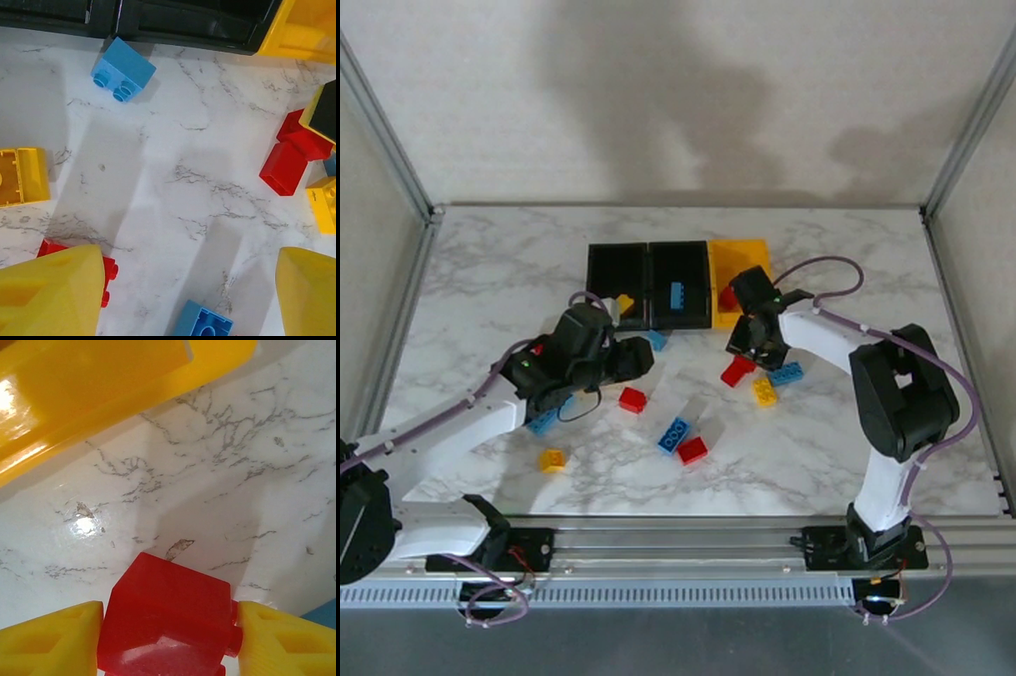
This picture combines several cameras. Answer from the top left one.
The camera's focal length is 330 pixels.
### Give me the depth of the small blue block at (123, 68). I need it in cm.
about 20.4 cm

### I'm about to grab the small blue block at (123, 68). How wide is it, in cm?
about 3.1 cm

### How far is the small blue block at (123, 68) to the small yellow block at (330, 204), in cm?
about 22.3 cm

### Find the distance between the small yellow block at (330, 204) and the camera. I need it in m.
about 0.304 m

